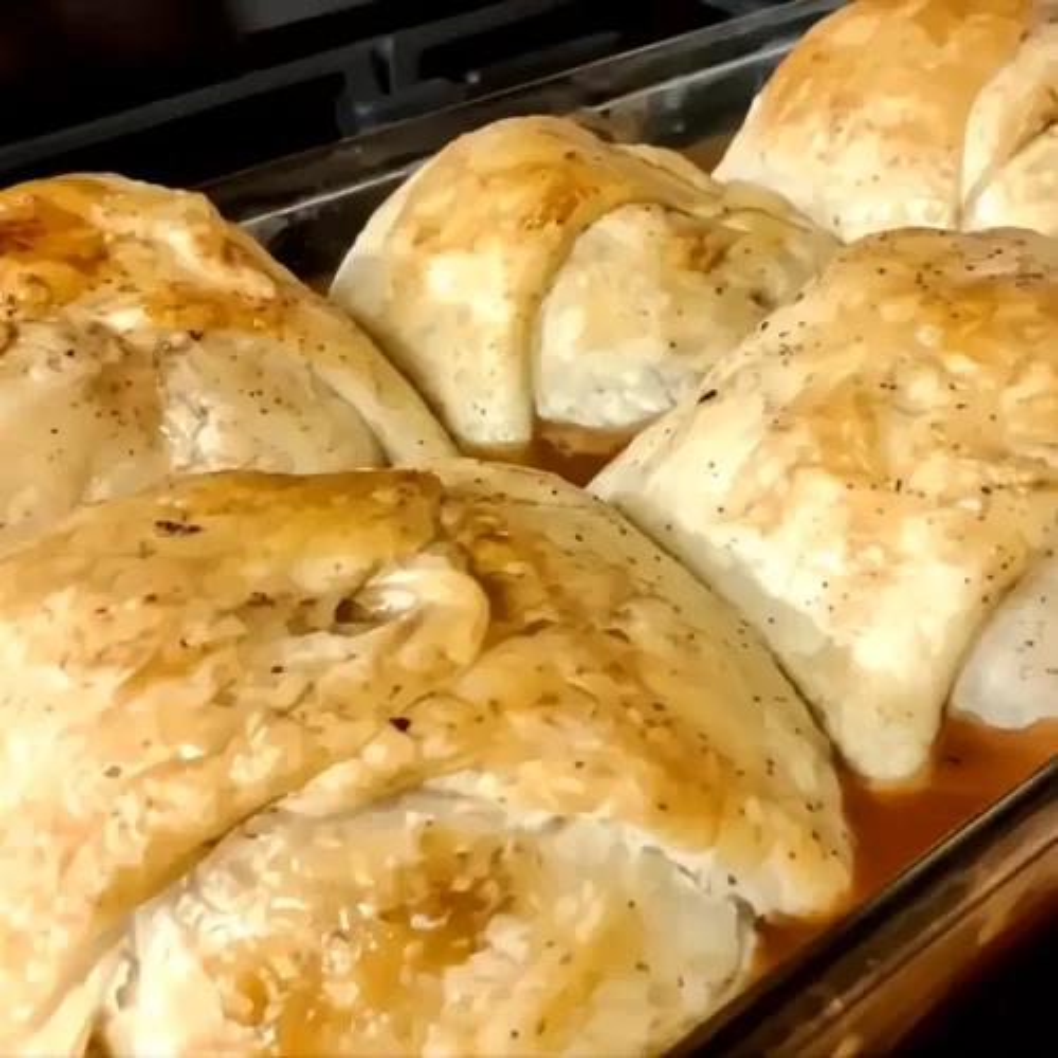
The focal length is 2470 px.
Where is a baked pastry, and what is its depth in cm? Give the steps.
Location: (568, 282)
Endpoints: (339, 303), (830, 252)
Size in the image = sqrt((830 - 339)^2 + (303 - 252)^2) = 494 px
True size: about 10.0 cm
Depth = focal length * true size / size in the image = 2470 * 10.0 / 494 = 50.0 cm
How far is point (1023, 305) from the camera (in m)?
0.433
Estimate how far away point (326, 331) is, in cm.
47.3
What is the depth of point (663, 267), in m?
0.500
